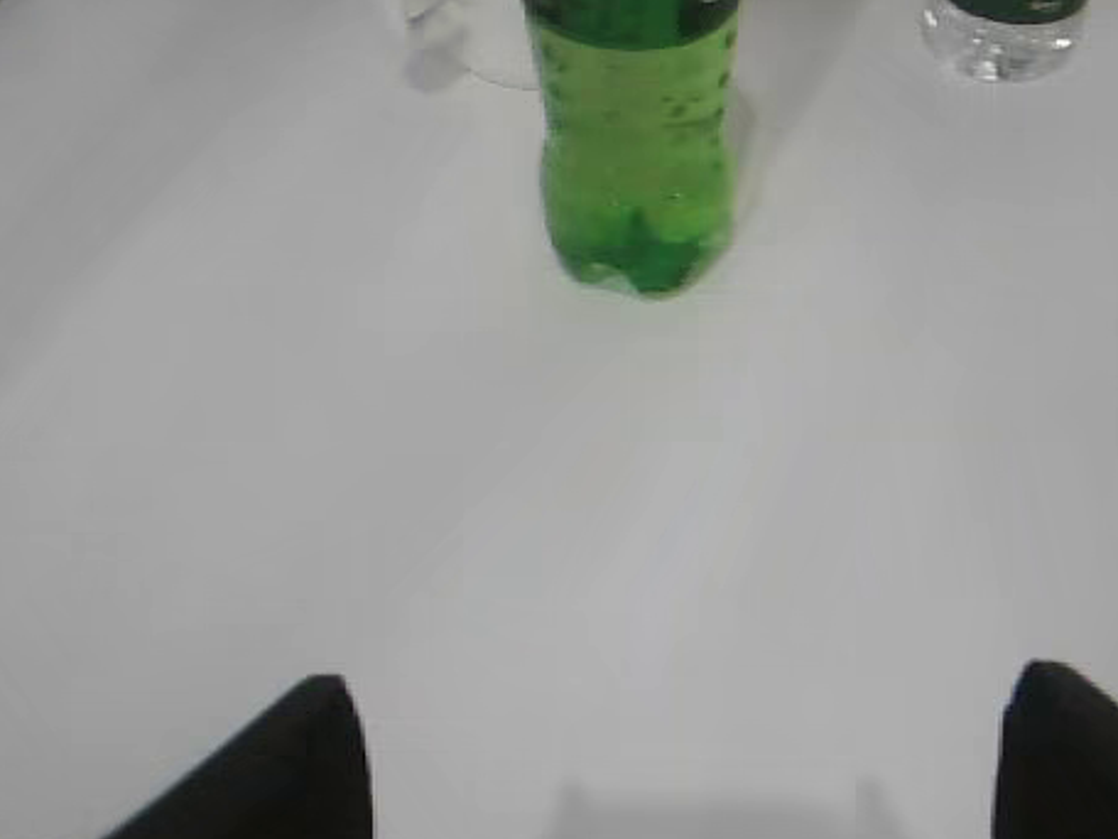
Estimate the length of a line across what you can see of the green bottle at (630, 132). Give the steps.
Real span ≈ 5.1 cm
Endpoints: (547, 132), (722, 132)
Apparent span = 722 - 547 = 175 px
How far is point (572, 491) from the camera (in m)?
0.352
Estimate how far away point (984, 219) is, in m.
0.409
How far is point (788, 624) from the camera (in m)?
0.329
